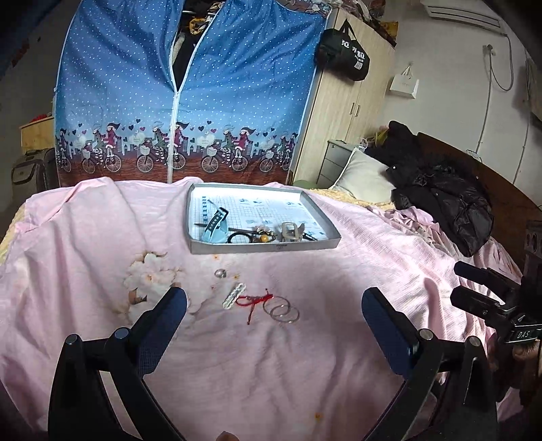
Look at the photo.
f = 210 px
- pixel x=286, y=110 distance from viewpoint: 109 centimeters
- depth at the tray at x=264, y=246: 42 centimeters
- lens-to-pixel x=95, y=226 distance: 32 centimeters
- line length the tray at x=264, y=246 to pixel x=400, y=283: 34 centimeters
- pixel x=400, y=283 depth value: 42 centimeters
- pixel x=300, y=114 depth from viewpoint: 119 centimeters
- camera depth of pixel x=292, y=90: 102 centimeters
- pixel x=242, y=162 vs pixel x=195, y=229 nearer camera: pixel x=195, y=229
